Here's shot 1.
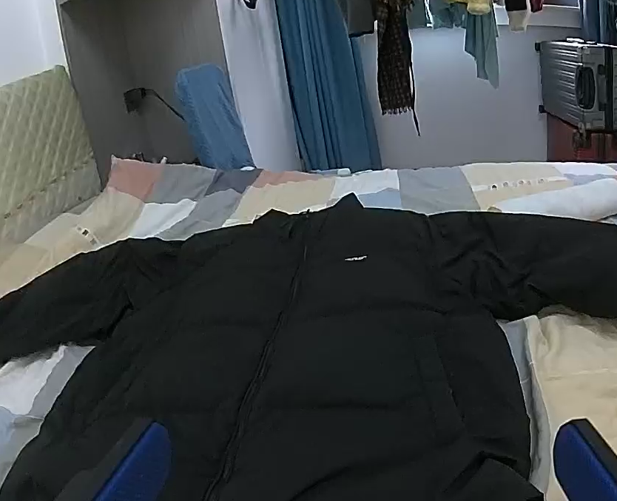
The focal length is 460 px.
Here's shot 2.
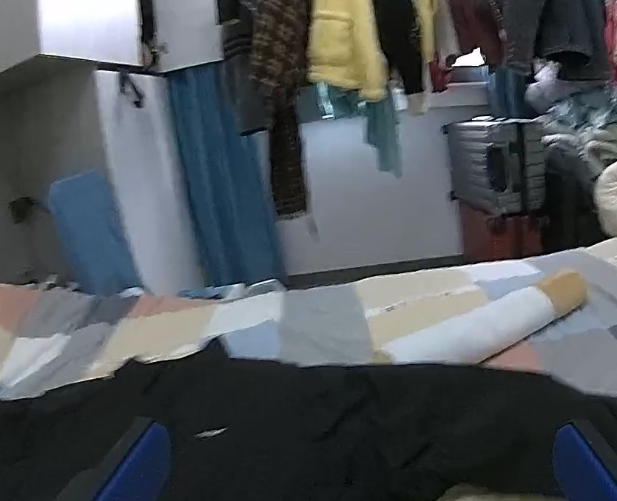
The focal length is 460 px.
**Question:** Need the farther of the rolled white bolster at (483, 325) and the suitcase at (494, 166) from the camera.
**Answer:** suitcase

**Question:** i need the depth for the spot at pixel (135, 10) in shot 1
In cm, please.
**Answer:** 159.8

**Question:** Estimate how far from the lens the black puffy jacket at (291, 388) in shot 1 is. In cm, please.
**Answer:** 46.3

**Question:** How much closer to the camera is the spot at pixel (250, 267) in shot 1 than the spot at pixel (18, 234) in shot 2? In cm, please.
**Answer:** 76.2

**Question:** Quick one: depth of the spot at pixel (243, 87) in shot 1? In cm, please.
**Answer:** 180.7

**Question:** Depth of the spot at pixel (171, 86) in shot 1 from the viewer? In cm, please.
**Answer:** 172.6

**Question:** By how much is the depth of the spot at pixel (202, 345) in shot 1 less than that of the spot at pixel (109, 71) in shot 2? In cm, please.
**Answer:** 92.6

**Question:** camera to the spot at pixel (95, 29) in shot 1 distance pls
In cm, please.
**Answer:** 147.5

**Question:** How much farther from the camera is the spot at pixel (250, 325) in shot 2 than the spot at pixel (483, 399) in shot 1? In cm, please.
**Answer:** 50.2

